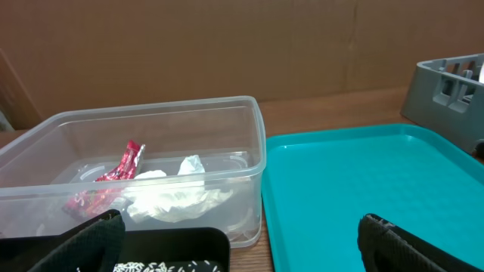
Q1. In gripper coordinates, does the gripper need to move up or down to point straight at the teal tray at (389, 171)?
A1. down

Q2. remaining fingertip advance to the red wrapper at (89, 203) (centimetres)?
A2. approximately 11.2 centimetres

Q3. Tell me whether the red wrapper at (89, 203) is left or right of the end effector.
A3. left

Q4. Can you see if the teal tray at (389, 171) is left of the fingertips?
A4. no

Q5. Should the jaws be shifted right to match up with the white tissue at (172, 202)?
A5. no

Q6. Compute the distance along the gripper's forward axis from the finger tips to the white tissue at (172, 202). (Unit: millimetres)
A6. approximately 119 millimetres

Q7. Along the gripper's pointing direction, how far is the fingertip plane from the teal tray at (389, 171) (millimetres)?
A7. approximately 229 millimetres

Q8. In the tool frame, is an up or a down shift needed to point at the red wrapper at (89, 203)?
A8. down

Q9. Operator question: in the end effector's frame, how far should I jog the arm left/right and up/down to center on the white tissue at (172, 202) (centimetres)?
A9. 7.0 centimetres left, 9.4 centimetres down

